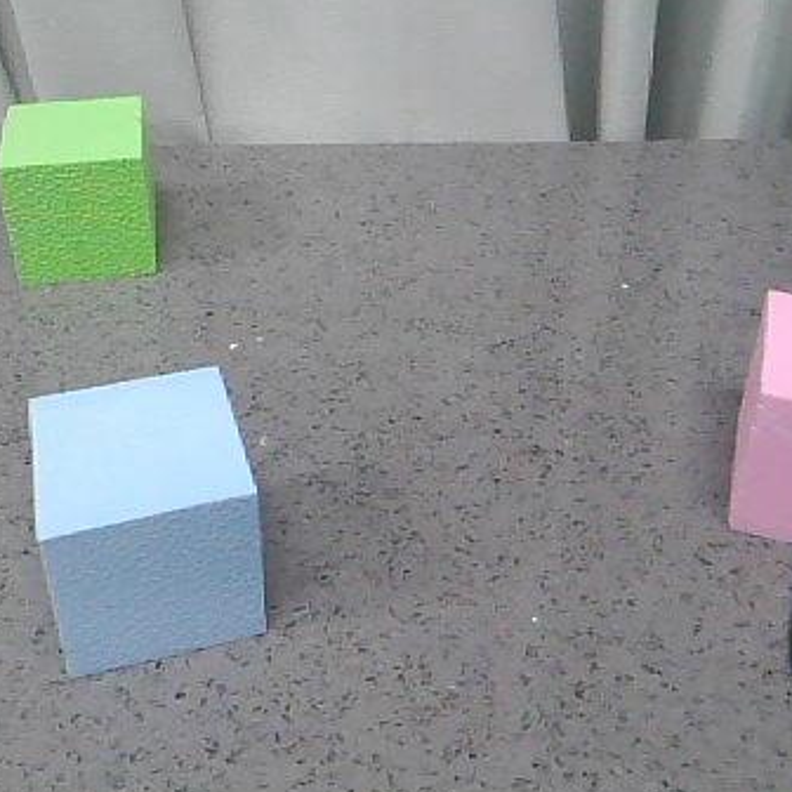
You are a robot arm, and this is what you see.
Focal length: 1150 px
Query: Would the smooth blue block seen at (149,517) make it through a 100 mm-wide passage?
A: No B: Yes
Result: B: Yes
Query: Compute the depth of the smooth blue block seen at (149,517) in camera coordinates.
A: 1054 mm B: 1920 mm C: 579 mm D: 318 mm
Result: D: 318 mm
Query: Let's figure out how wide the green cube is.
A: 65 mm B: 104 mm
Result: A: 65 mm
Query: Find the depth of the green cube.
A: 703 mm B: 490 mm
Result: B: 490 mm
